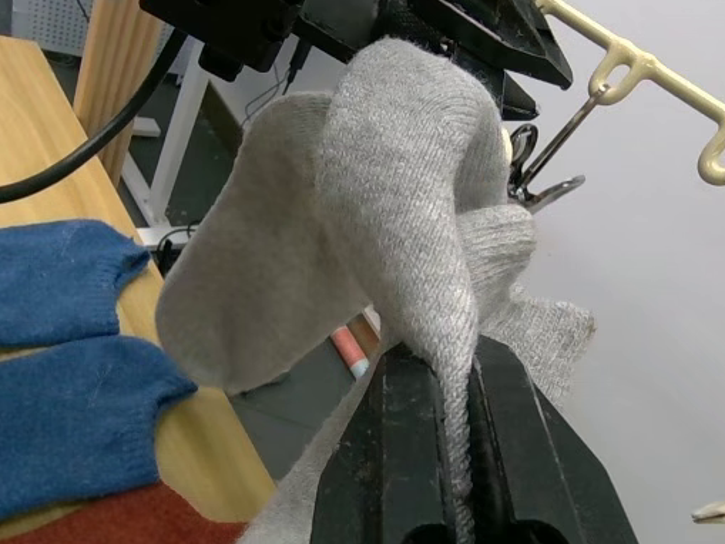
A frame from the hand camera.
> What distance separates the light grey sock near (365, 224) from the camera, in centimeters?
9.0 centimeters
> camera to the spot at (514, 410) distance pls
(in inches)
2.7 inches
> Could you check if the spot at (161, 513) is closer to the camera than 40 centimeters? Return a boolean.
true
